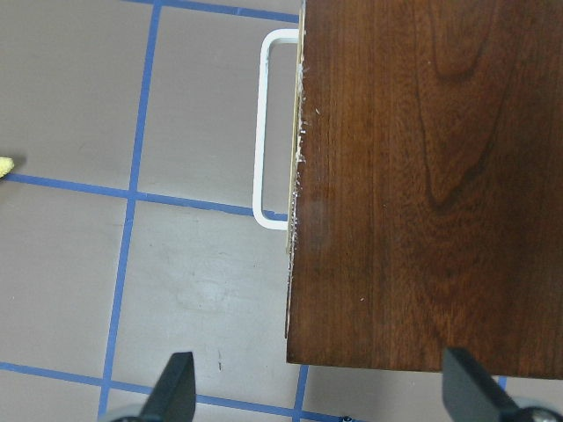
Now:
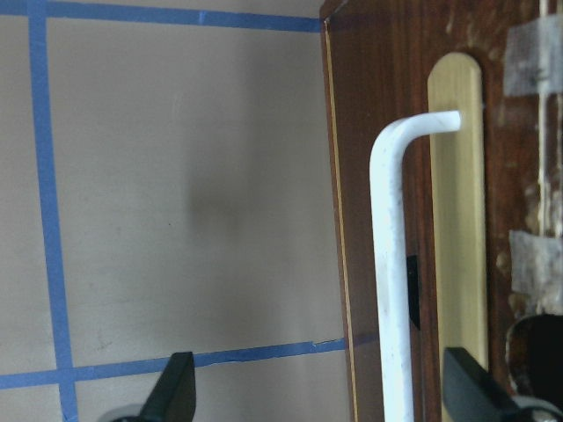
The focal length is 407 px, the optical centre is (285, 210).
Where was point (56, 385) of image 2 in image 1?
[126, 199]
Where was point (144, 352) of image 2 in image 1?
[175, 192]
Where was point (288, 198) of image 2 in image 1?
[272, 117]
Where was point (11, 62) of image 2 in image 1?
[141, 26]
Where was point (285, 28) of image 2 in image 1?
[285, 20]
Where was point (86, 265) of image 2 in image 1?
[155, 136]
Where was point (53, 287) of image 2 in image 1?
[136, 144]
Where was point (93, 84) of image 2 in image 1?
[177, 41]
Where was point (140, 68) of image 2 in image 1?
[202, 35]
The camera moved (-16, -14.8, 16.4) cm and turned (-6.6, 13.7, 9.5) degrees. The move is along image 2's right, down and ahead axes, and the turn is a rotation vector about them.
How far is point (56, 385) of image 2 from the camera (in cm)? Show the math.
Same point in image 1: (126, 199)
Lens distortion: small
Corrected for the turn = (126, 199) rotated by (6.6, -13.7, -9.5) degrees = (-5, 186)
Parallax in y = 186 - 385 = -199 px
Pixels from centre = 186 - 210 = -24 px
Depth = (focal length · move down - pixels from centre · move ahead) / parallax = (407 · (-14.8) - (-24) · 16.4) / (-199) = (-6023.6 - (-393.6)) / (-199) = -5630 / (-199) = 28.3 cm
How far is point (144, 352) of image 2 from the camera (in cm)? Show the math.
Same point in image 1: (175, 192)
Lens distortion: small
Corrected for the turn = (175, 192) rotated by (6.6, -13.7, -9.5) degrees = (54, 170)
Parallax in y = 170 - 352 = -182 px
Pixels from centre = 170 - 210 = -40 px
Depth = (focal length · move down - pixels from centre · move ahead) / parallax = (407 · (-14.8) - (-40) · 16.4) / (-182) = (-6023.6 - (-656)) / (-182) = -5367.6 / (-182) = 29.5 cm
